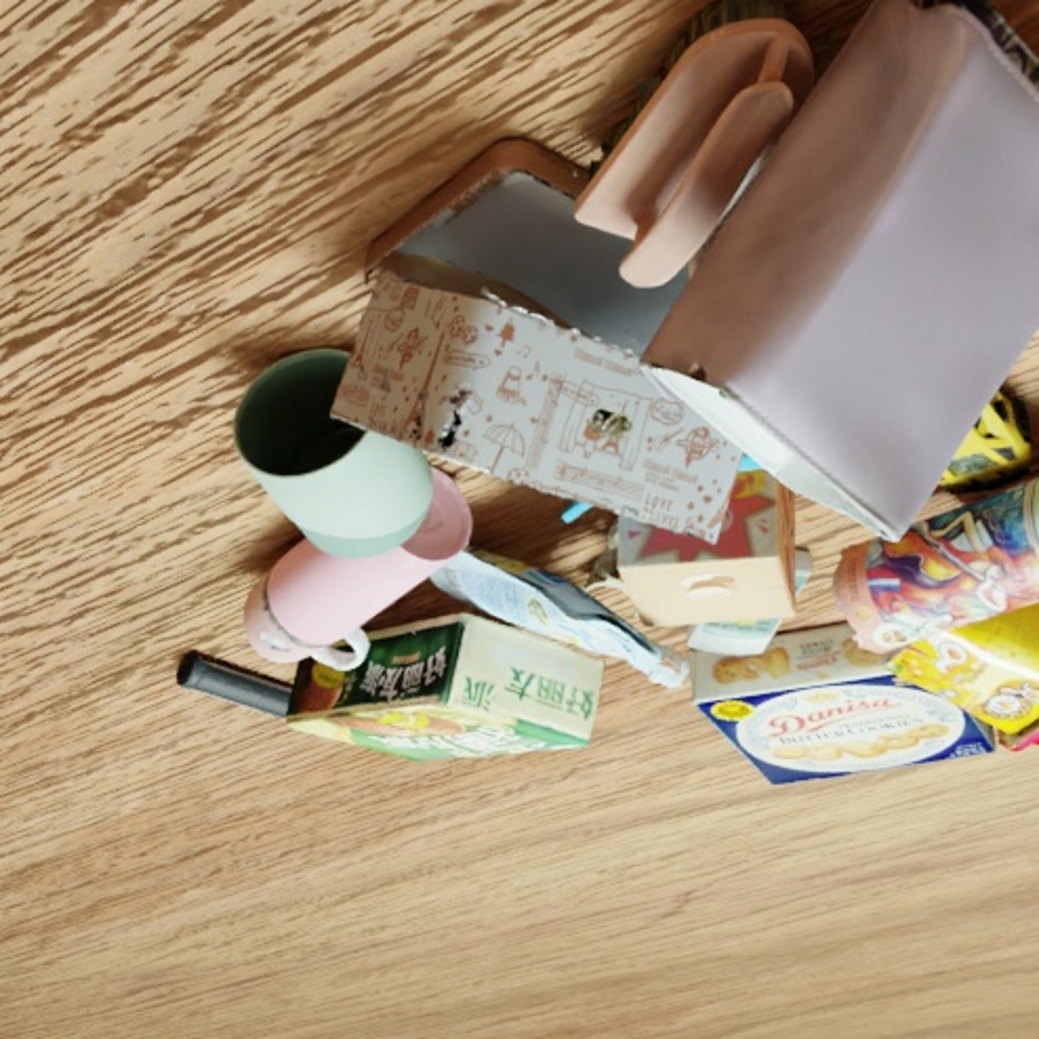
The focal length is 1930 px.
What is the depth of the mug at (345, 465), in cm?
107.3
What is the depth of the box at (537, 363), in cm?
96.6
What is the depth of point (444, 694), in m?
1.278
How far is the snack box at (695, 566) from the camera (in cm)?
112.1
